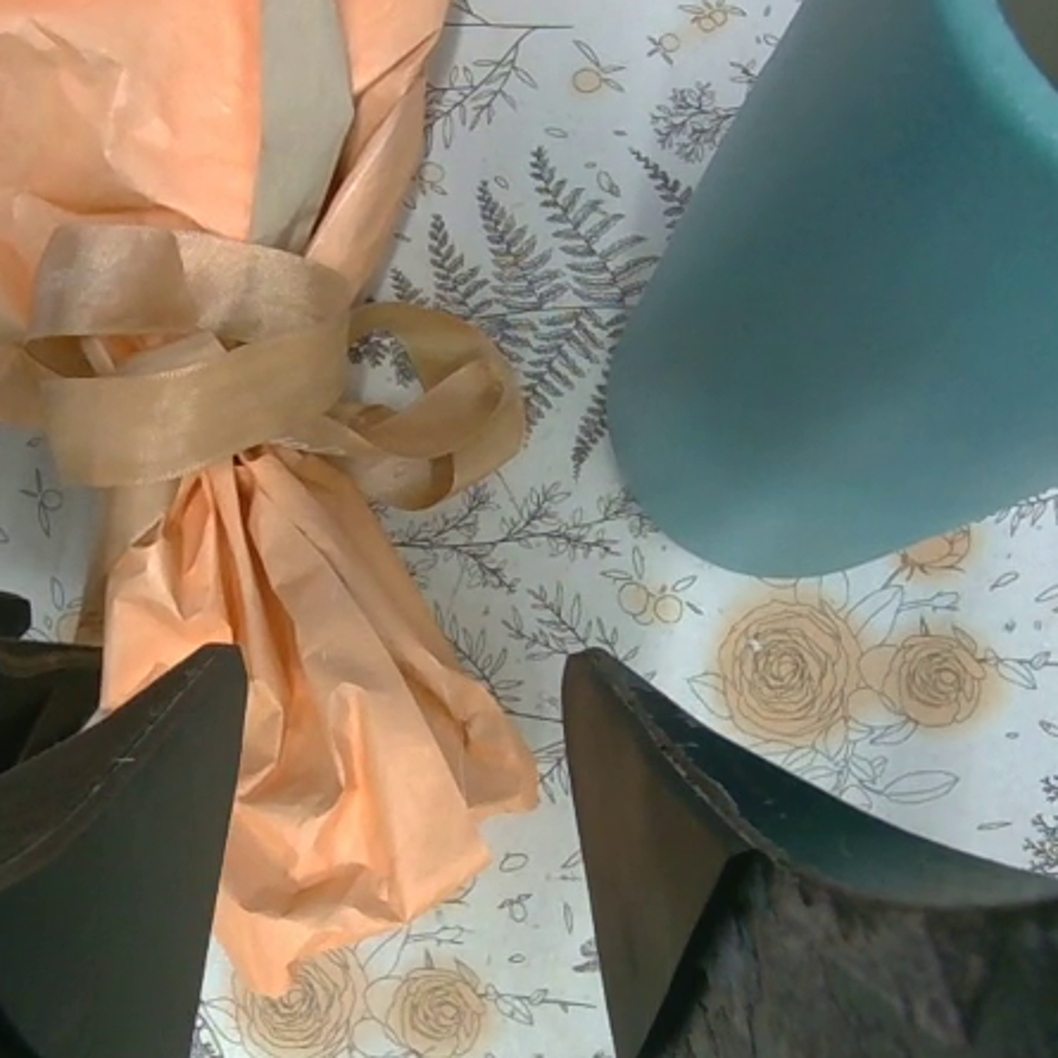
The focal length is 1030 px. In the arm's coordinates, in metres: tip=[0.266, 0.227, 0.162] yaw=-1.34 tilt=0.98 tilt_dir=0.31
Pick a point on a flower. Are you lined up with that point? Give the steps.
Flower: pixel (296, 1023)
Going straight down, the gripper lands at: (456, 665)
Gap right in the image ≈ -0.050 m
Gap up in the image ≈ -0.104 m
Image right, in the arm's axes = (cos(yaw), sin(yaw)) = (cos(-1.34), sin(-1.34)) = (0.229, -0.973)
Image up, in the arm's axes = (-sin(yaw), cos(yaw)) = (0.973, 0.229)
Move = gap right × image right + gap up × image up = -0.050 × (0.229, -0.973) + (-0.104) × (0.973, 0.229) = (-0.113, 0.025) m
New position = tip + move = (0.266, 0.227) + (-0.113, 0.025) = (0.153, 0.252) m
Length of the move = √((-0.113)² + 0.025²) = 0.116 m
Lined up (within 0.02 m)? 0.116 ≥ 0.02, so no
